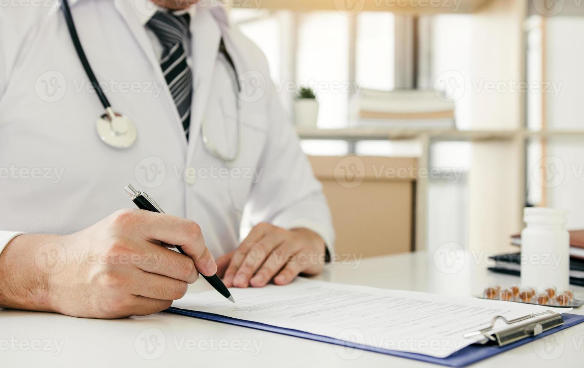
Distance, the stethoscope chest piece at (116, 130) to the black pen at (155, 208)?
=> 25.1 cm
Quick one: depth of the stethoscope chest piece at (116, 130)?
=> 84.8 cm
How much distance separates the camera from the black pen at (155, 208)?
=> 62.3 cm
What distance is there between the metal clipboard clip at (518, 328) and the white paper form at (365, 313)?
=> 11.8 cm
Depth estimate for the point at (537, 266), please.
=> 72.7 cm
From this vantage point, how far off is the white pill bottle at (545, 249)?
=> 71.8 cm
